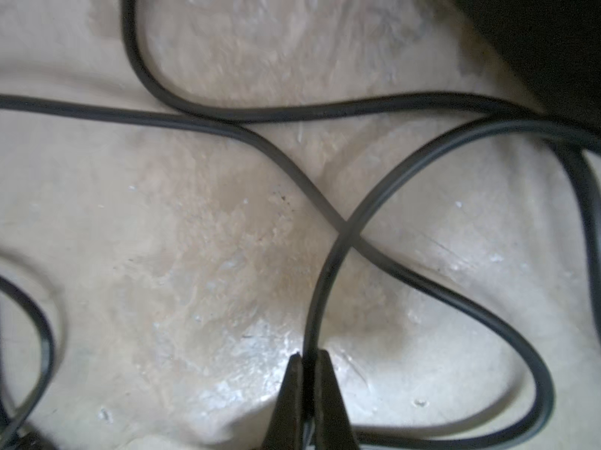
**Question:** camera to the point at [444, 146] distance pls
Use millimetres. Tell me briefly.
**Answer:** In camera coordinates, the point at [444, 146] has a depth of 88 millimetres.

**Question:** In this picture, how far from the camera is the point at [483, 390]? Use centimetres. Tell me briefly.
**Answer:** Along the camera's viewing axis, the point at [483, 390] is 10.1 centimetres out.

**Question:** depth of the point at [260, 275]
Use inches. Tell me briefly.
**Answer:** The distance between the lens and the point at [260, 275] is 4.3 inches.

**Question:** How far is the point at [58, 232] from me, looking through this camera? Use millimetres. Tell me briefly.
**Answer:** Seen from the camera, the point at [58, 232] lies at a depth of 121 millimetres.

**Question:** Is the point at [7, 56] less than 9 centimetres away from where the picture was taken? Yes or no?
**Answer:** No.

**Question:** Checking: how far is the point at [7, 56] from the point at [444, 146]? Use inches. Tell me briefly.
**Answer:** The point at [444, 146] lies at a distance from the point at [7, 56] of about 7.3 inches.

